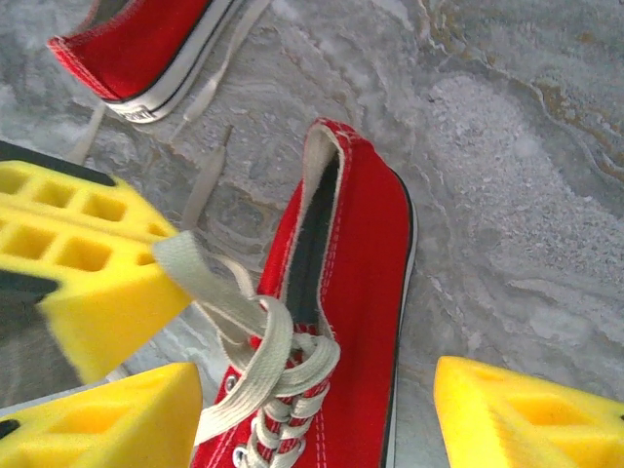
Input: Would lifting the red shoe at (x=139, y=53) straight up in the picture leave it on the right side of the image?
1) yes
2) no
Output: 2)
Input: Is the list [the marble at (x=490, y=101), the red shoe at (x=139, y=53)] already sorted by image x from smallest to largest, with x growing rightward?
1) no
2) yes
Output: 1)
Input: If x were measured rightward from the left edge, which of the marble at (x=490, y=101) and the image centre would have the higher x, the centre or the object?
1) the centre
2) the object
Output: 2)
